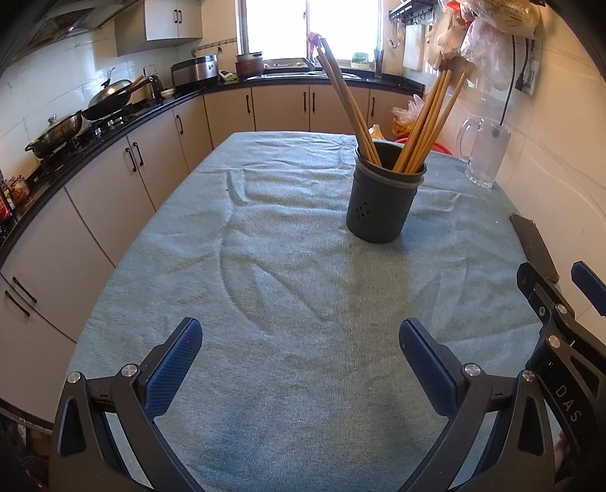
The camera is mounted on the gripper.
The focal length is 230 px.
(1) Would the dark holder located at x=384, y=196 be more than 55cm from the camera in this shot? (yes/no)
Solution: no
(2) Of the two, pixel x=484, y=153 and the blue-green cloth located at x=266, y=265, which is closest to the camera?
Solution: The blue-green cloth located at x=266, y=265, by the look of it.
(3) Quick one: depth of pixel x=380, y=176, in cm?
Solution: Somewhere near 21.2cm.
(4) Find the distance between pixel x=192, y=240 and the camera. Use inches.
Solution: Close to 11.0in.
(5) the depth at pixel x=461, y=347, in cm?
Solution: Its depth is about 18.0cm.
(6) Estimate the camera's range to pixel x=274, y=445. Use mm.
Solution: Maybe 131mm.
